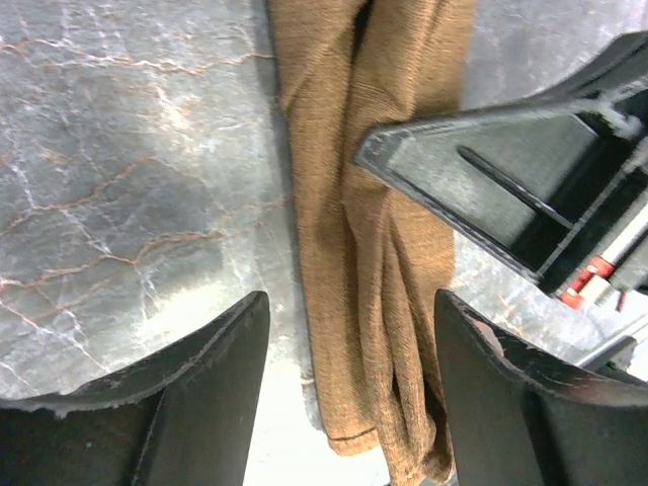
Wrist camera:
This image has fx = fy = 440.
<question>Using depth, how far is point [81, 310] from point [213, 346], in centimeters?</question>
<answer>6.8</answer>
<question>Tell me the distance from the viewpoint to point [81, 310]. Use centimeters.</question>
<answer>14.1</answer>
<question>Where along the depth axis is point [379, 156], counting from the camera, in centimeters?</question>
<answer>15.2</answer>
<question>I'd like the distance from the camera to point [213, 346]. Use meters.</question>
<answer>0.096</answer>
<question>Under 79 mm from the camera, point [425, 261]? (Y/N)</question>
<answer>N.</answer>
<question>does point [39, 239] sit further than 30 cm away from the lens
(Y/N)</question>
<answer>N.</answer>
